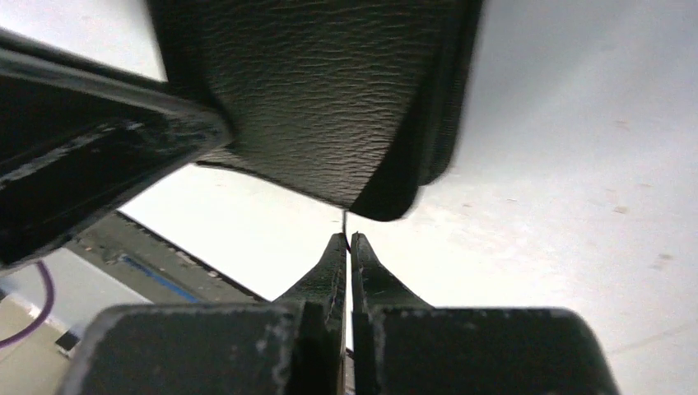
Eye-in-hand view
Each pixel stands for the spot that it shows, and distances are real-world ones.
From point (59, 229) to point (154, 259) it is 7.6in.
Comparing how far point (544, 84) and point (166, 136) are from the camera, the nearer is point (544, 84).
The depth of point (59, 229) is 4.4in.
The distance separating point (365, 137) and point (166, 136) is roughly 2.8in.
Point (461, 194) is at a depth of 5.5in.
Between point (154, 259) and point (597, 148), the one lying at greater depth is point (154, 259).
